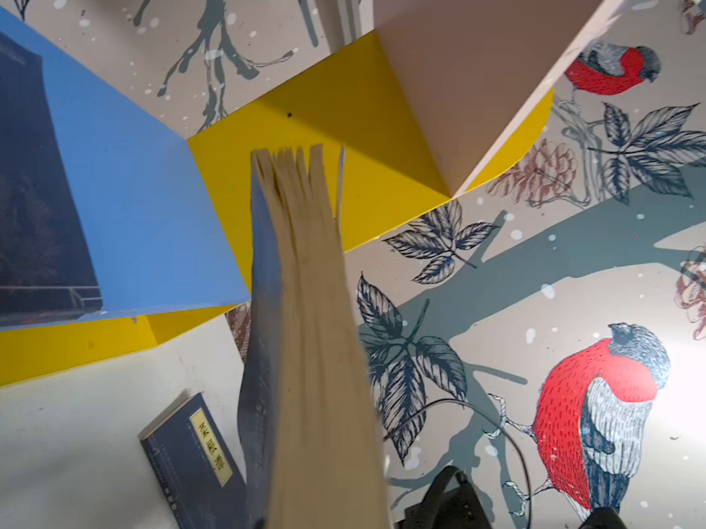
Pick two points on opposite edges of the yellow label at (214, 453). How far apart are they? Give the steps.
Actual size ≈ 9.2 cm
Edges: (194, 412), (227, 480)
Apparent size = sqrt((227 - 194)^2 + (480 - 412)^2) = 76 px
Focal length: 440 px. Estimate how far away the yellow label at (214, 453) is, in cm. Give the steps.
Distance = focal length * actual size / apparent size = 440 * 9.2 / 76 = 53.3 cm
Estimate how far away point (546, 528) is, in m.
0.743
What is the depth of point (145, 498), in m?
0.429
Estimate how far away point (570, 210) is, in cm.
73.8
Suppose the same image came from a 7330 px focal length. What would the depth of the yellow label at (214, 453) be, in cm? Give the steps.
Distance = focal length * actual size / apparent size = 7330 * 9.2 / 76 = 887.3 cm
